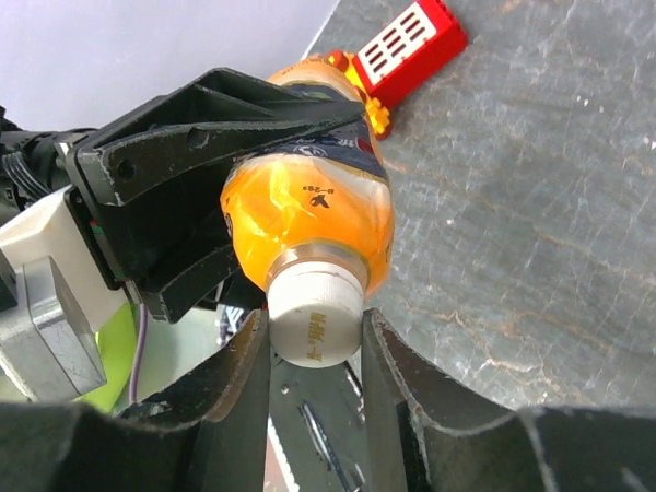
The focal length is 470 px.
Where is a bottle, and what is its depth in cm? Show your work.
Pixel: (306, 205)
Edge pixels: (247, 277), (392, 222)
Span in the image = √((392 - 247)² + (277 - 222)²) = 155 px
Actual span ≈ 5.5 cm
Distance = focal length · actual span / span in the image = 470 · 5.5 / 155 = 16.7 cm
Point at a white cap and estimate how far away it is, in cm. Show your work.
Pixel: (316, 290)
Edge pixels: (315, 261), (315, 366)
Span in the image = 366 - 261 = 105 px
Actual span ≈ 3.2 cm
Distance = focal length · actual span / span in the image = 470 · 3.2 / 105 = 14.3 cm
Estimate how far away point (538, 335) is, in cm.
32.5
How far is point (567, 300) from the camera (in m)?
0.316
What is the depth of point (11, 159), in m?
0.216
